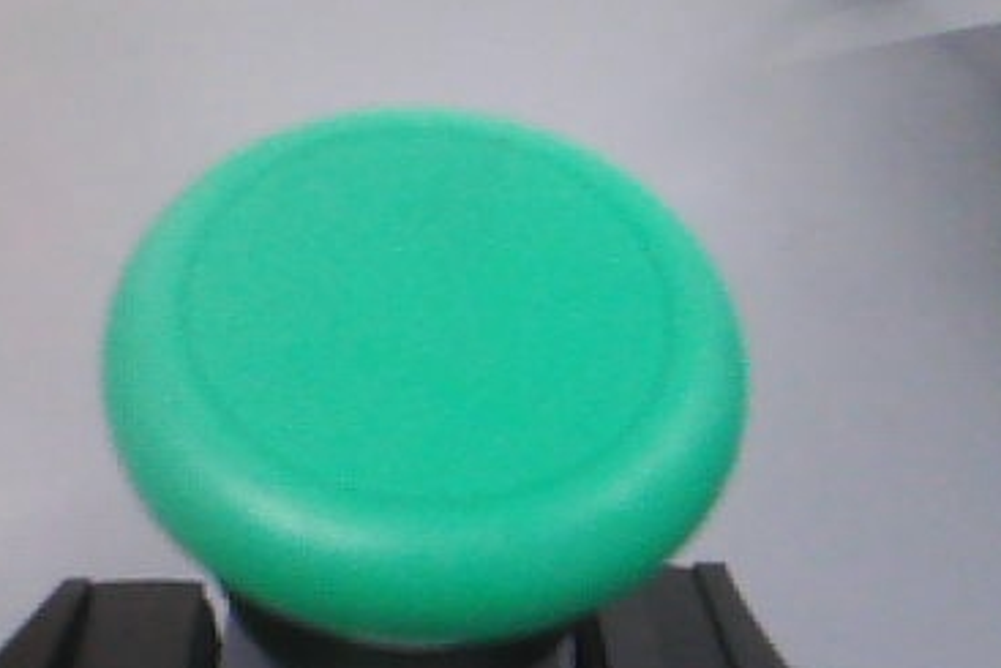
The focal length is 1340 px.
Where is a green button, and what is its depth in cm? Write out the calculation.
Pixel: (426, 361)
Endpoints: (107, 377), (743, 377)
Size in pixels = 743 − 107 = 636 px
Real size ≈ 3.9 cm
Distance from the camera = focal length × real size ÷ size in pixels = 1340 × 3.9 ÷ 636 = 8.2 cm
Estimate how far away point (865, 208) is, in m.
1.62
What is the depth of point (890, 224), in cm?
159.8
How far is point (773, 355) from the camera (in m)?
1.45
